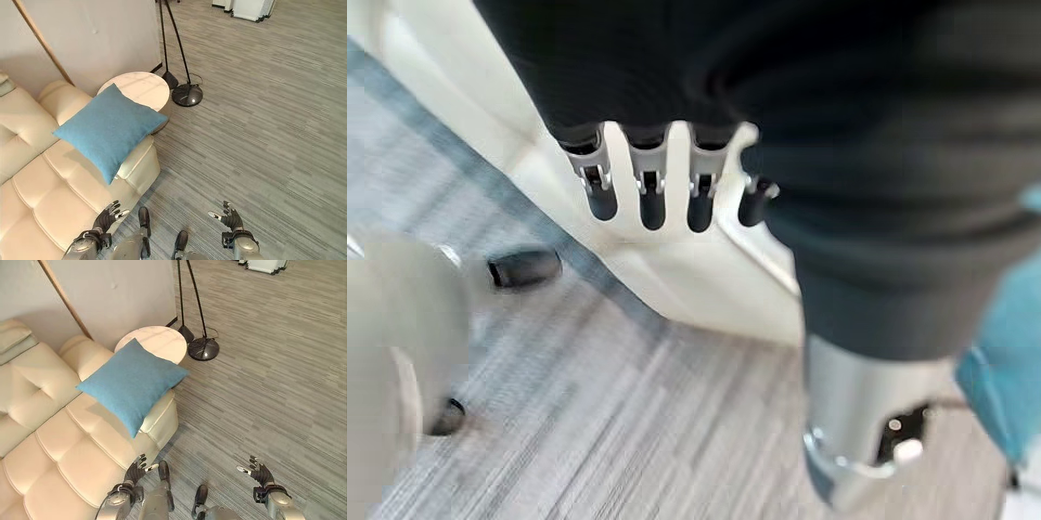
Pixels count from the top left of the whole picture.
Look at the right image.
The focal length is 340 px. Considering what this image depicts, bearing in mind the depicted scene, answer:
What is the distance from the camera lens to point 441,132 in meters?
0.524

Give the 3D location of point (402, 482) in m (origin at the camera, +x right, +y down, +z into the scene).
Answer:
(-0.480, 0.324, 0.535)

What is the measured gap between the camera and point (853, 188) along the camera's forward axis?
0.038 metres

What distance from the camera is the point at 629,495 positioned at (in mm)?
731

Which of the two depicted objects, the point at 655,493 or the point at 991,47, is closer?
the point at 991,47

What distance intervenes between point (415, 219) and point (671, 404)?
0.582 metres

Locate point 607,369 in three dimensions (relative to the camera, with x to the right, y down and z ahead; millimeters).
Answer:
(-191, 178, 682)

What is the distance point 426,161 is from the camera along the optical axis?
0.519 metres

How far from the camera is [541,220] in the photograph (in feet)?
1.967

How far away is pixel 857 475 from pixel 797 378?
0.919 meters

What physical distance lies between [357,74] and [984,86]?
2.435 feet

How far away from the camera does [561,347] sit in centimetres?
63.6

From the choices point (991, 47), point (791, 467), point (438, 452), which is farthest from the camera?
point (791, 467)

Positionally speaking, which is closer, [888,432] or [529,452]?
[888,432]

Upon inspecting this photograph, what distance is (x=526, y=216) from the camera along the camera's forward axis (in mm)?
587

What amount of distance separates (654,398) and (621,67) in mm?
743

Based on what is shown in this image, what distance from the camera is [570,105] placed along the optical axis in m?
0.080
